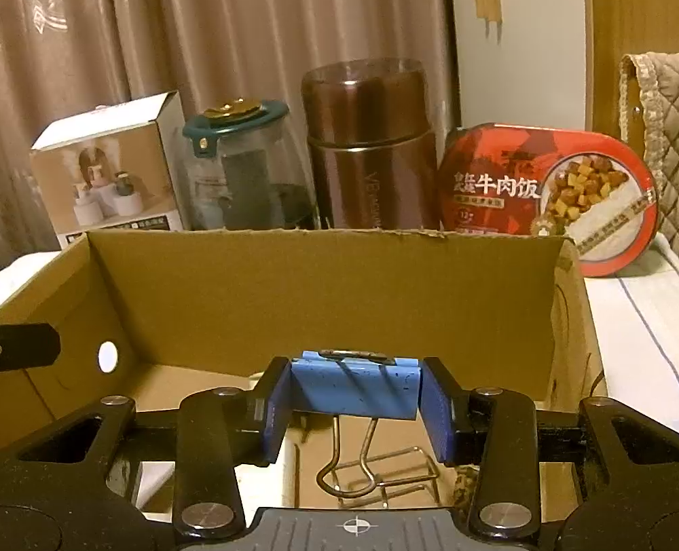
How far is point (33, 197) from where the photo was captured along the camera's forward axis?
146.7 centimetres

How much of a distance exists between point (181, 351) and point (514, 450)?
0.358 m

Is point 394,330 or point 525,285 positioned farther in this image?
point 394,330

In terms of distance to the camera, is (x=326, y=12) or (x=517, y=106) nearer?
(x=517, y=106)

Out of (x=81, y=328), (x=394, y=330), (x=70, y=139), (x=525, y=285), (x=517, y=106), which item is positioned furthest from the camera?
(x=517, y=106)

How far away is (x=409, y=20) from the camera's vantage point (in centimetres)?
121.9

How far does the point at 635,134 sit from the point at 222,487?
557 millimetres

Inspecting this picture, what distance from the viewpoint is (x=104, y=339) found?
375 millimetres

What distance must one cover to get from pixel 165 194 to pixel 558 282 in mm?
346

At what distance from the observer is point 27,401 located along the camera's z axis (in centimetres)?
29.2

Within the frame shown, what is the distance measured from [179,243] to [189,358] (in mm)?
110

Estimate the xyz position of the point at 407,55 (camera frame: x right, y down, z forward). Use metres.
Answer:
(0.184, -0.597, 1.279)

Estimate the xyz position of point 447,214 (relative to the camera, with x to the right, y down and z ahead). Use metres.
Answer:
(0.104, -0.058, 0.480)

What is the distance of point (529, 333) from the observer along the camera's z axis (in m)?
0.291

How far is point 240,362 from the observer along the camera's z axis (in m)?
0.379

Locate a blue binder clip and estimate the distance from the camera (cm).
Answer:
(354,385), 12.4 cm

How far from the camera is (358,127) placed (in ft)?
1.327

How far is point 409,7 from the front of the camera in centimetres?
120.0
